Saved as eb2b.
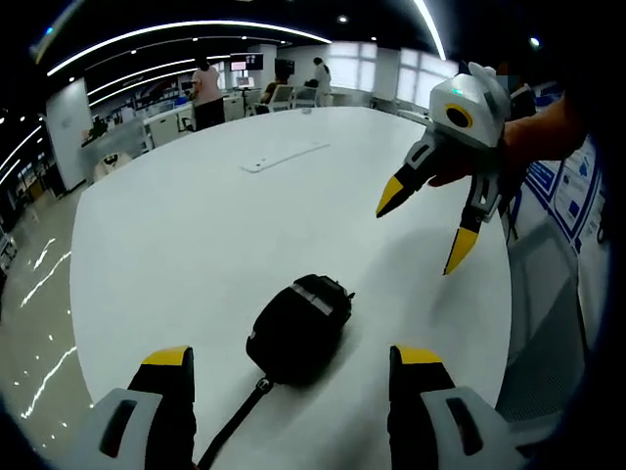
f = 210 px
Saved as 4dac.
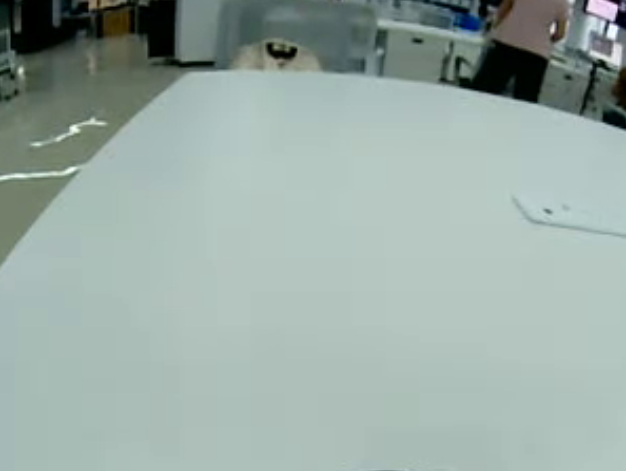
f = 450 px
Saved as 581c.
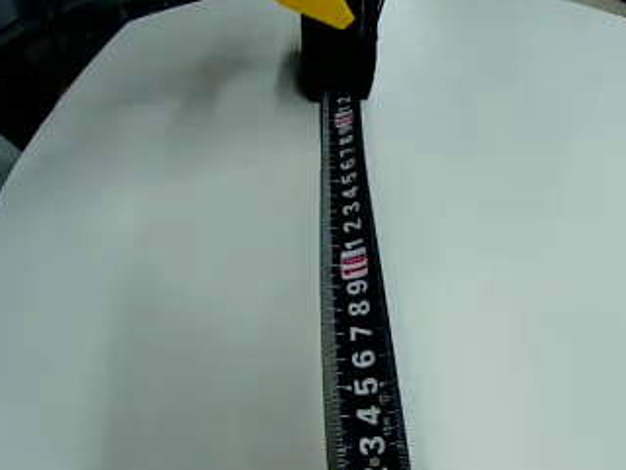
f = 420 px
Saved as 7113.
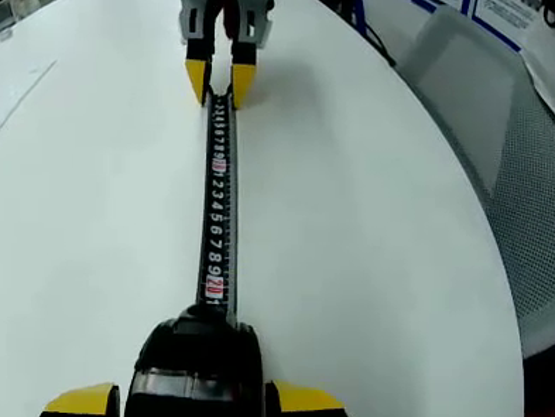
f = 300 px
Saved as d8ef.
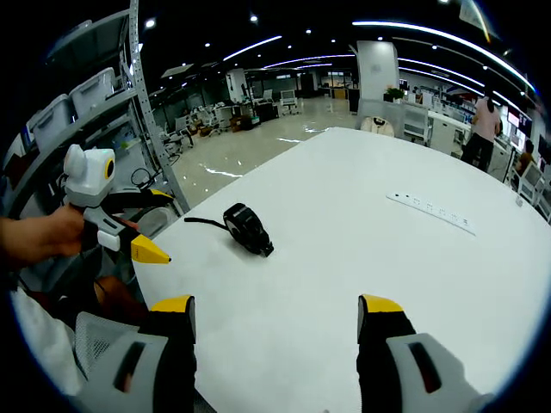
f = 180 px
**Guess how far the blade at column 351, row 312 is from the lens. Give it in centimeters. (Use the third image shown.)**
The blade at column 351, row 312 lies at roughly 15 centimeters from the camera.

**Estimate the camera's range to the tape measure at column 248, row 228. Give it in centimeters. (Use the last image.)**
In camera coordinates, the tape measure at column 248, row 228 has a depth of 32 centimeters.

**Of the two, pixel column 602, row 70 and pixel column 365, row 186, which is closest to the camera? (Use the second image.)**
Of pixel column 602, row 70 and pixel column 365, row 186, the shallower in depth is pixel column 365, row 186.

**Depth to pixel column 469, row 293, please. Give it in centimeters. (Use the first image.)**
Along the camera's viewing axis, pixel column 469, row 293 is 23 centimeters out.

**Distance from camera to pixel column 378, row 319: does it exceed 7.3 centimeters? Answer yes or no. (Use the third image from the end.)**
Yes

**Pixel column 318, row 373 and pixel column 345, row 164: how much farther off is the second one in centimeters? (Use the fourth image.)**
From the camera, pixel column 345, row 164 is more distant than pixel column 318, row 373 by 11 centimeters.

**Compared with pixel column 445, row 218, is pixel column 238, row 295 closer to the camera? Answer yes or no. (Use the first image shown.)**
Yes

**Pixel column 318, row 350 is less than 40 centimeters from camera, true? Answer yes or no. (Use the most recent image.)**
Yes

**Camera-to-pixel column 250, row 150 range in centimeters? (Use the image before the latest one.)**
The range from the camera to pixel column 250, row 150 is 27 centimeters.

